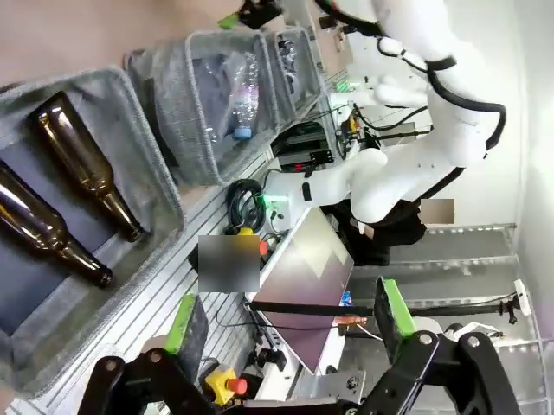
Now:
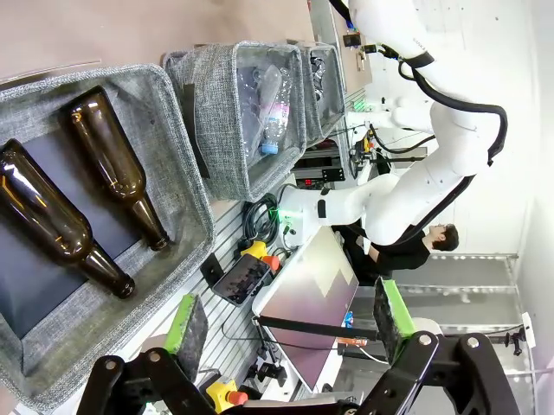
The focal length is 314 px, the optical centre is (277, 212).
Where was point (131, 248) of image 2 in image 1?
[108, 241]
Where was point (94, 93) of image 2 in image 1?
[58, 98]
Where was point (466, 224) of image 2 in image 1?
[461, 195]
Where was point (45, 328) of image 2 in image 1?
[32, 324]
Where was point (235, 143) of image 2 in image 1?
[198, 130]
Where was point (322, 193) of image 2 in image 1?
[305, 175]
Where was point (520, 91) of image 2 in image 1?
[504, 59]
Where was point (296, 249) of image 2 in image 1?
[286, 233]
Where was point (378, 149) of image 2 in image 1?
[365, 128]
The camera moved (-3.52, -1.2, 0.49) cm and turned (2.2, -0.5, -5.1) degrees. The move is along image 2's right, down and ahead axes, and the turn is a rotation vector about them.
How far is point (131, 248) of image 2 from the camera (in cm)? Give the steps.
Match in image 1: (108, 241)
Lens distortion: too large to triangulate
Depth by eye ≈ 34.3 cm
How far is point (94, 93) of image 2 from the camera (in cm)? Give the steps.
Match in image 1: (58, 98)
Lens distortion: too large to triangulate
Depth by eye ≈ 24.0 cm
